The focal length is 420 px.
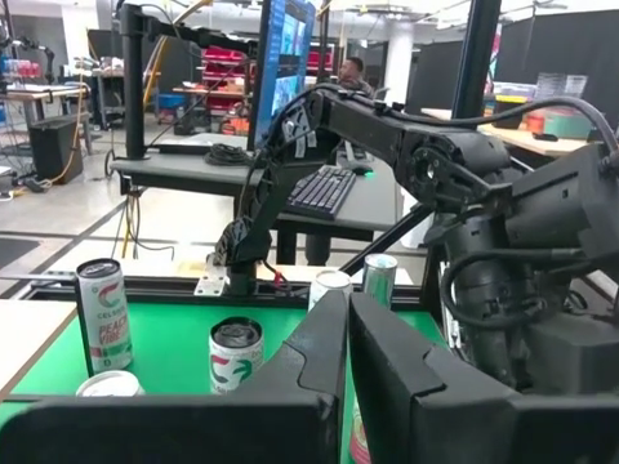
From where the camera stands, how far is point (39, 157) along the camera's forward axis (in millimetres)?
3935

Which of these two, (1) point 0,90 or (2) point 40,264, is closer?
(2) point 40,264

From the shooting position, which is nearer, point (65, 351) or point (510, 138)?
point (65, 351)

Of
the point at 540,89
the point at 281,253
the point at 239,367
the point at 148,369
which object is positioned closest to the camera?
the point at 239,367

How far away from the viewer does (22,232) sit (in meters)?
2.987

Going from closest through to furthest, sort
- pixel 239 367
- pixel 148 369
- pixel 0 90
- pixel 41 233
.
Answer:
pixel 239 367
pixel 148 369
pixel 41 233
pixel 0 90

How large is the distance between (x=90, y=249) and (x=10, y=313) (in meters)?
2.611

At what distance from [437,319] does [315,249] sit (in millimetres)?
1349

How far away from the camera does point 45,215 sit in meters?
3.297

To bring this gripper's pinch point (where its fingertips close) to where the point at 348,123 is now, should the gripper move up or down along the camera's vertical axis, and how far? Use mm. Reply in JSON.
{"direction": "up", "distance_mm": 124}

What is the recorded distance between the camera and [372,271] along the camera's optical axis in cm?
66.4

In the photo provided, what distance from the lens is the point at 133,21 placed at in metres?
1.043

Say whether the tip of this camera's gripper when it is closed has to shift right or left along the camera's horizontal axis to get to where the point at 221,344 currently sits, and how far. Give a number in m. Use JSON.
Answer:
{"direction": "left", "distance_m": 0.099}

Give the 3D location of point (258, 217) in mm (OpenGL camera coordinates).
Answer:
(-78, 22, -637)

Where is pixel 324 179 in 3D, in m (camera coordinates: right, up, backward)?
(0.046, 0.163, -1.308)

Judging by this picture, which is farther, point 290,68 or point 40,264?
point 40,264

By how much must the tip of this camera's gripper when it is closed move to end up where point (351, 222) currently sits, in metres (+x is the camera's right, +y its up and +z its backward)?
(0.095, 0.044, -0.946)

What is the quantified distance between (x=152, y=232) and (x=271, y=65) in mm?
2332

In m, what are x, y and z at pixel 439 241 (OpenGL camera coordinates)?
(0.100, -0.008, -0.324)

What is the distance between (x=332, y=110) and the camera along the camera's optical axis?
1.391 ft

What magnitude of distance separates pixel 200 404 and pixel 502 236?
0.950ft

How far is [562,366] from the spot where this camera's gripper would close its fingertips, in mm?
196

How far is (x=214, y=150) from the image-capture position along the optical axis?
3.980 ft

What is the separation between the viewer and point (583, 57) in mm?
2624

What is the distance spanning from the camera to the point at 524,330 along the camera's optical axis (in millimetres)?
267

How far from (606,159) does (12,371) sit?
496mm

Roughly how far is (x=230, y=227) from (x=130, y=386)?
35.8 centimetres
